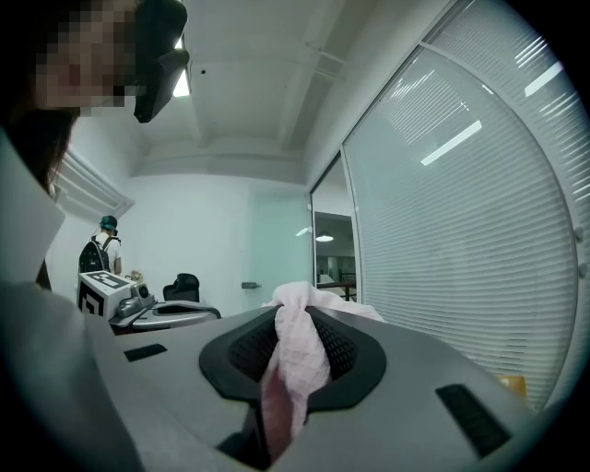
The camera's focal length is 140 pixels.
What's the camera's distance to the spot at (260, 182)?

1977 mm

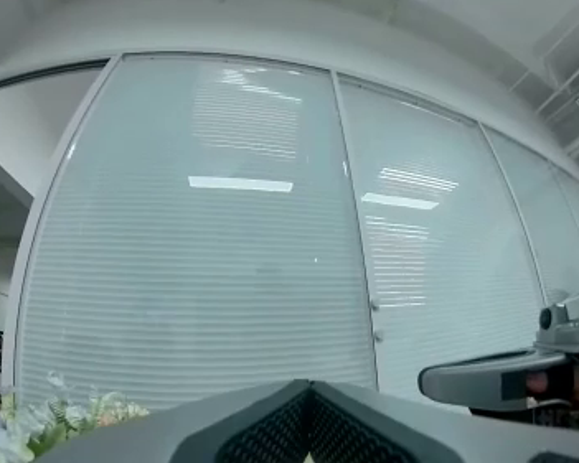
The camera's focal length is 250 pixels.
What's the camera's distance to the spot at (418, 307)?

753 mm

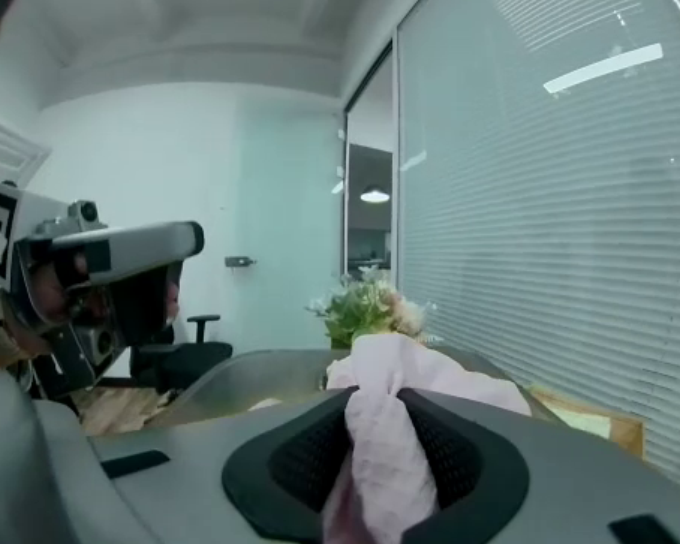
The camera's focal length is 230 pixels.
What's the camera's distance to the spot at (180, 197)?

1616 mm

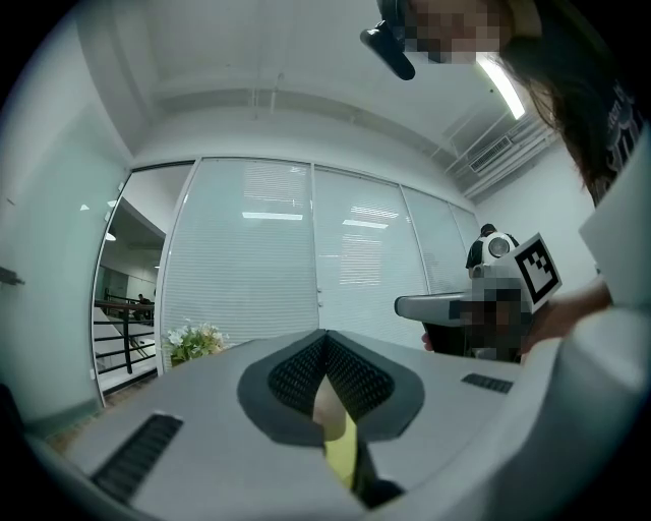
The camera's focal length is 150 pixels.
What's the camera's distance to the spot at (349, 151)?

1619 mm

